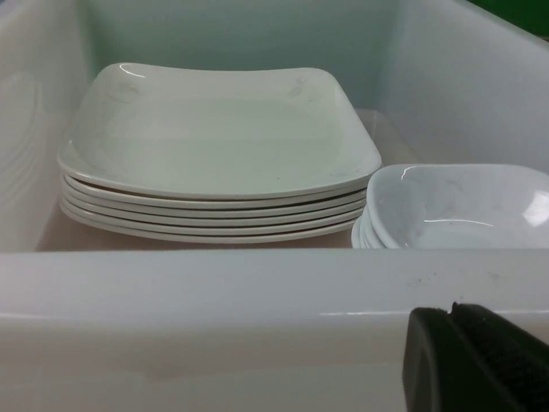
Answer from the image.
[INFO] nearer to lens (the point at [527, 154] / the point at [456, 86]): The point at [527, 154]
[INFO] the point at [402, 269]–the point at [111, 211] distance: 0.247 m
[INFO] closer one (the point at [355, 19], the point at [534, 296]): The point at [534, 296]
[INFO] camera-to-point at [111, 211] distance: 0.344 m
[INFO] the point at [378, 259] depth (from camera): 0.147 m
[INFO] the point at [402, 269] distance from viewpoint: 0.145 m
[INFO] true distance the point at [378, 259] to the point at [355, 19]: 0.475 m
